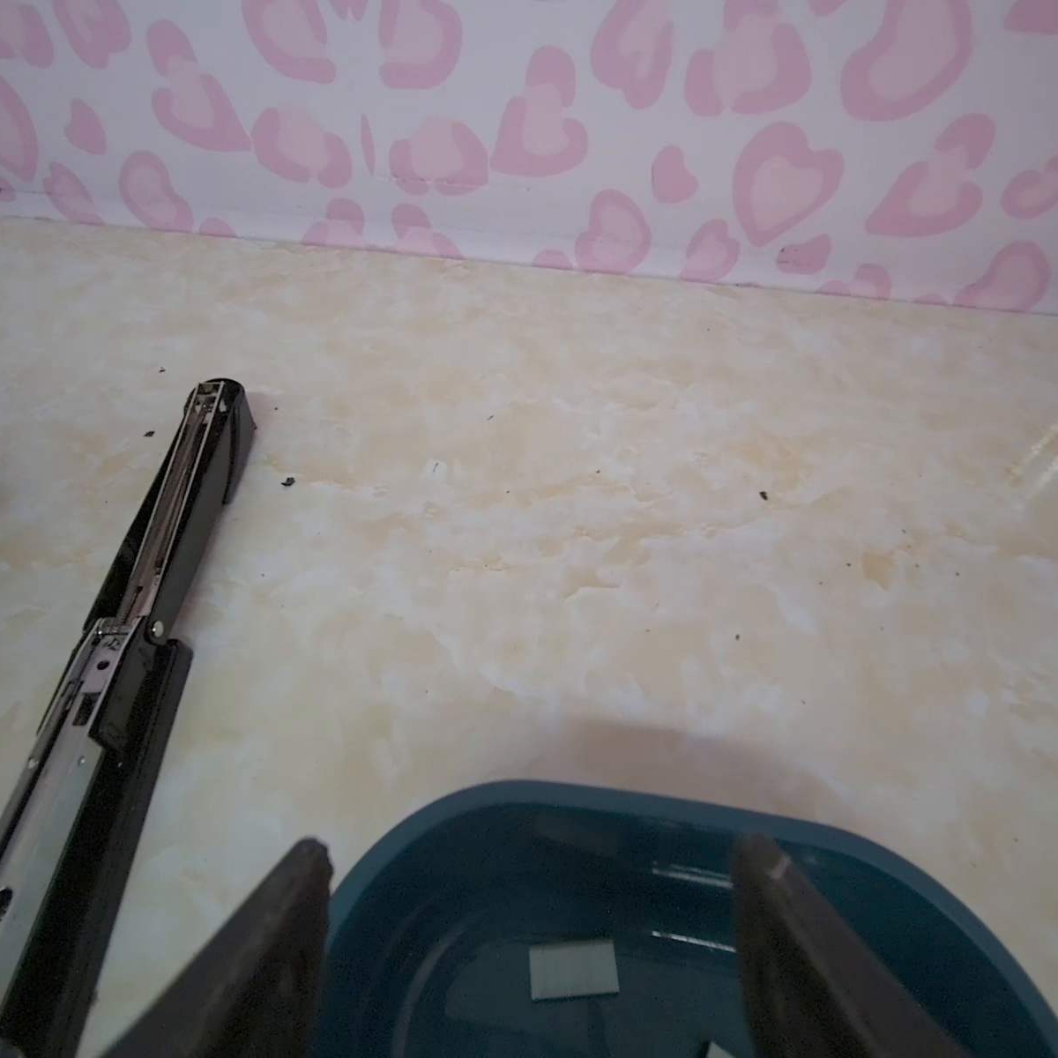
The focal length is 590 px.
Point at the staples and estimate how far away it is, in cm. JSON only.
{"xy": [572, 971], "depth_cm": 17.8}
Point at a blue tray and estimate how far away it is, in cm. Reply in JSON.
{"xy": [600, 805], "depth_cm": 14.7}
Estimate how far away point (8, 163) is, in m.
0.490
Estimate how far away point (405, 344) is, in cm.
38.4
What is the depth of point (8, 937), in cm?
15.8
